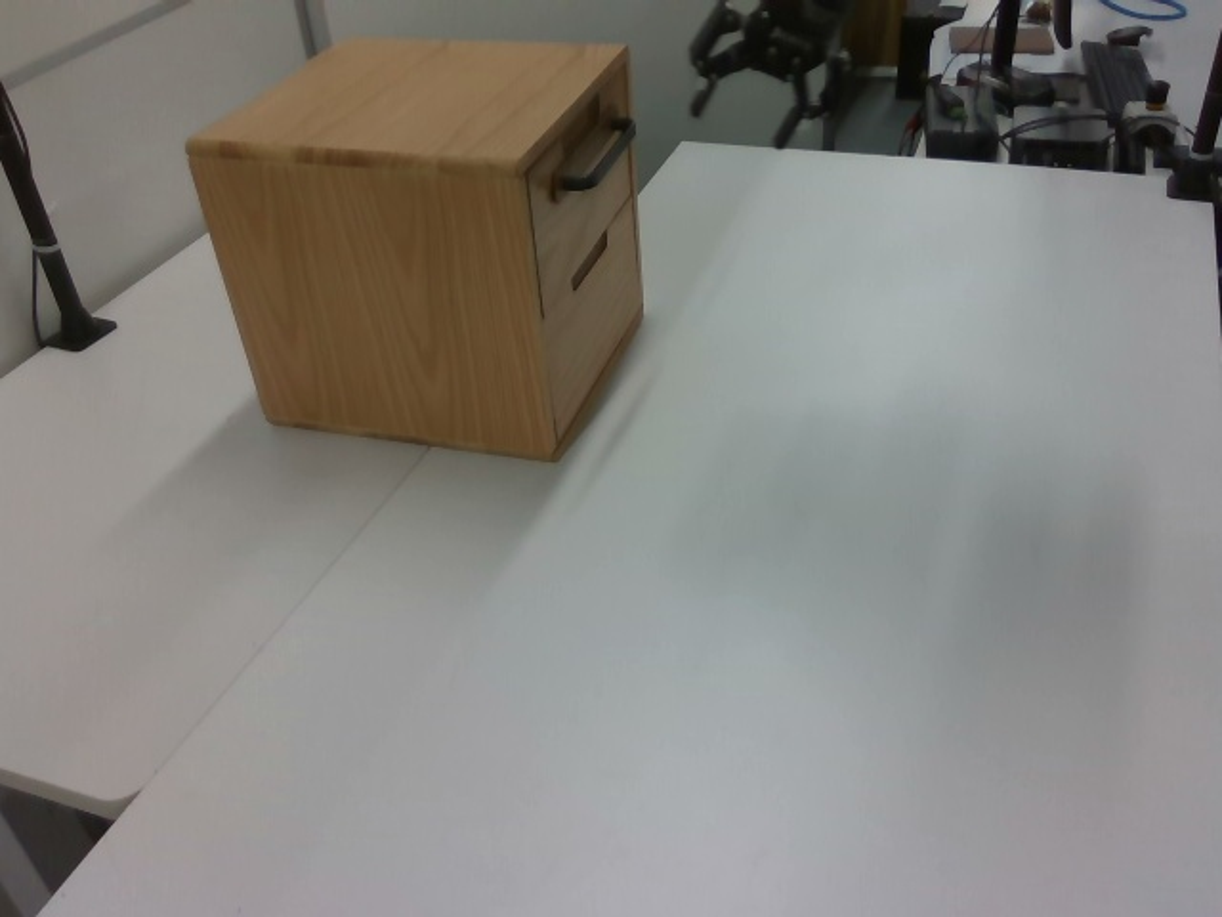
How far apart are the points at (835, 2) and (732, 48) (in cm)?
11.0
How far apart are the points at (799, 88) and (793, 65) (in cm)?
2.6
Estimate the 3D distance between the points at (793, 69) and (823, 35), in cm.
4.5
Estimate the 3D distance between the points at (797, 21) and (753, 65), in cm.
6.1
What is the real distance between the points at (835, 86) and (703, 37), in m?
0.135
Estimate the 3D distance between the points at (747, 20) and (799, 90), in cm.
8.2
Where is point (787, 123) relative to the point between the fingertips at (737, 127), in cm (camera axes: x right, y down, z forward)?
4.8, -0.3, -0.3
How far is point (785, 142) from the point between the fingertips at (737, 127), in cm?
4.9
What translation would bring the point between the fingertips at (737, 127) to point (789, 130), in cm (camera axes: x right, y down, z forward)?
4.9, 0.6, -0.6
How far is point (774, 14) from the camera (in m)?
1.035
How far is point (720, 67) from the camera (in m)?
1.079
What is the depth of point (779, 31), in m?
1.059
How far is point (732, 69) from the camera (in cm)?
107.8
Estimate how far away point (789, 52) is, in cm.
107.3
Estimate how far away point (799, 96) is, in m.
1.099
